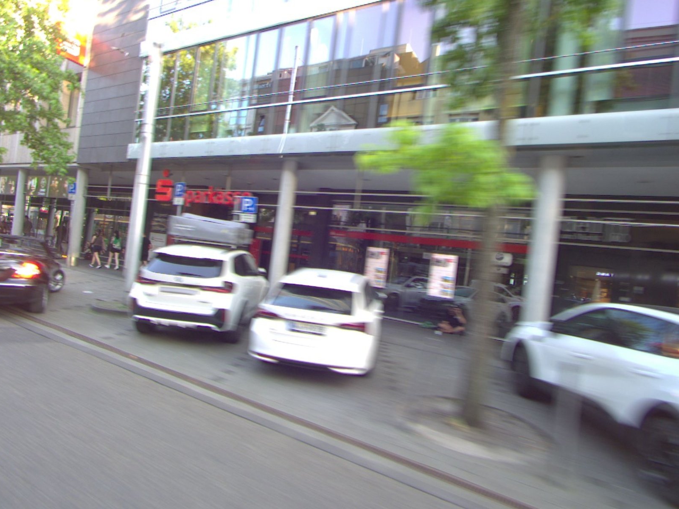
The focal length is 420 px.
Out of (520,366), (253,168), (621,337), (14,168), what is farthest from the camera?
(14,168)

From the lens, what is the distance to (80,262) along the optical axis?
19.0 meters

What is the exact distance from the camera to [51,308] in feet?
27.6

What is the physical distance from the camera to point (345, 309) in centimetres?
555

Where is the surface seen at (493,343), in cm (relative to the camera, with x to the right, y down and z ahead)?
(176, 99, 487)

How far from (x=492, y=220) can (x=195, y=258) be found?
451 cm

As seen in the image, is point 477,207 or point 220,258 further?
point 220,258

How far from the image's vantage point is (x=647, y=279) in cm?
995

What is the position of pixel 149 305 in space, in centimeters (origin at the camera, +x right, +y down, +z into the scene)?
(-304, 78, 654)

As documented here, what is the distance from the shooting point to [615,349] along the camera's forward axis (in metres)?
4.61

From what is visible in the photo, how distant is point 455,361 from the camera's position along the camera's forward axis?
26.3ft

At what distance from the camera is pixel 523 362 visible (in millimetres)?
6430

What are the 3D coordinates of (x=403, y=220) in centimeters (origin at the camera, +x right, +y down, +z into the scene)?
(246, -126, 1644)

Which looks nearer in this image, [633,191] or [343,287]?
[343,287]

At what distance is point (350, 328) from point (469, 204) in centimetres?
209

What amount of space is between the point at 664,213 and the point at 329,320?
351 inches

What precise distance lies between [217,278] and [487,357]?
419 cm

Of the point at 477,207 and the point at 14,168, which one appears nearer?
the point at 477,207

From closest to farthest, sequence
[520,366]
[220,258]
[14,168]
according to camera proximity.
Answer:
[520,366] < [220,258] < [14,168]

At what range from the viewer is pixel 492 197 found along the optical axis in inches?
189

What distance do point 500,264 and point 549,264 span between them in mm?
3926

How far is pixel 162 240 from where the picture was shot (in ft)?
59.7

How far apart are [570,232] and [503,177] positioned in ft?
26.7
